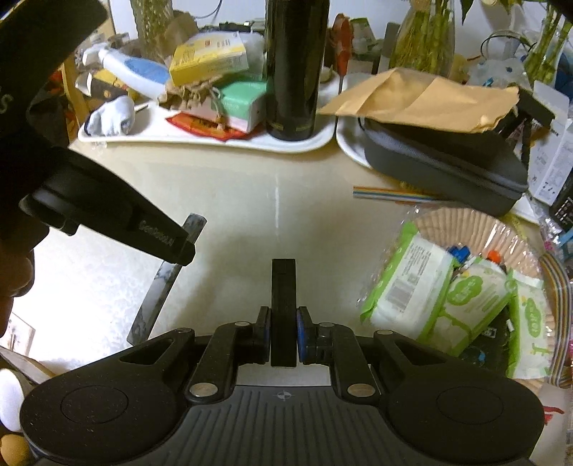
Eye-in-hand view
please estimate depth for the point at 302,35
Approximately 20.9 cm.

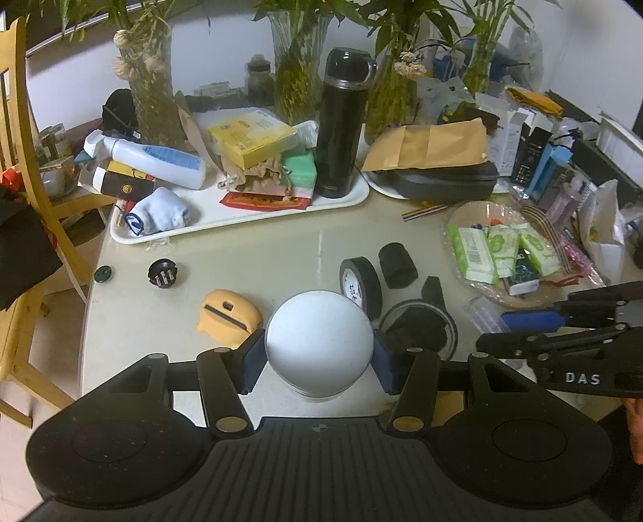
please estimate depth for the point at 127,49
Approximately 19.6 cm.

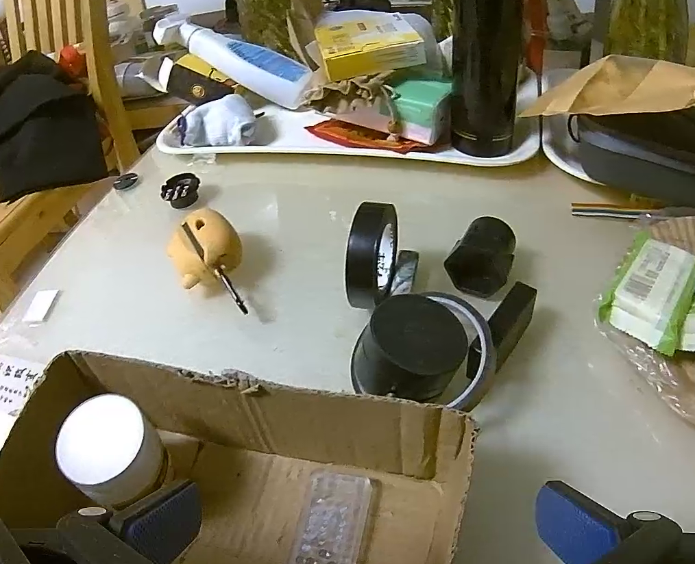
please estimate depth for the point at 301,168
Approximately 51.9 cm.

